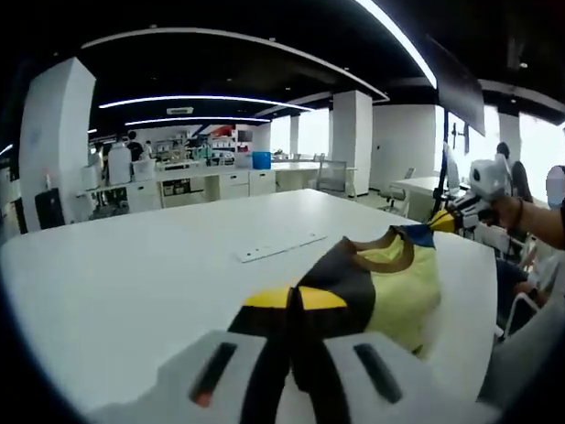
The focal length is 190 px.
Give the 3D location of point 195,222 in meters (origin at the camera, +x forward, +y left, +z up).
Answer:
(0.714, 0.345, -0.044)

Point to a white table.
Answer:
(128, 275)

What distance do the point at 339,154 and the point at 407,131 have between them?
1.887 m

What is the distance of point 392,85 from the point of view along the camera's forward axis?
3.188 m

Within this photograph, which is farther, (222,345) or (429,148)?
(429,148)

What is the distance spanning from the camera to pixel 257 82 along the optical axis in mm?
3790

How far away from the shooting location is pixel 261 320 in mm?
73

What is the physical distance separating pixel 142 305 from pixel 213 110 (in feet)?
21.110

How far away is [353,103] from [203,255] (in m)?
4.459

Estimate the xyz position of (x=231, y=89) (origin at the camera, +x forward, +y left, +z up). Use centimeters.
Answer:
(404.6, 132.9, 306.4)

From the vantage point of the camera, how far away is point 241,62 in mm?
2793

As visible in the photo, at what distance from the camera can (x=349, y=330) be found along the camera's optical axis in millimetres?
66

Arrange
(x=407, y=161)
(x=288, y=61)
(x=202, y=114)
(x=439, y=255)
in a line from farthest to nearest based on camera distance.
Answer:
(x=202, y=114)
(x=407, y=161)
(x=288, y=61)
(x=439, y=255)

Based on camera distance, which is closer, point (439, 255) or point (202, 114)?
point (439, 255)

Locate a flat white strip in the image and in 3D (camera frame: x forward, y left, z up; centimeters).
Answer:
(279, 248), at (54.7, 0.8, -10.4)

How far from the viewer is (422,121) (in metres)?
3.335

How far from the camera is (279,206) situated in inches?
37.52

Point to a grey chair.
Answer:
(531, 330)

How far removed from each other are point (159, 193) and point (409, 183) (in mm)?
3153

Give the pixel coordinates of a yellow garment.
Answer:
[394, 284]

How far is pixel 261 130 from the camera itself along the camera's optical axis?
18.701 ft
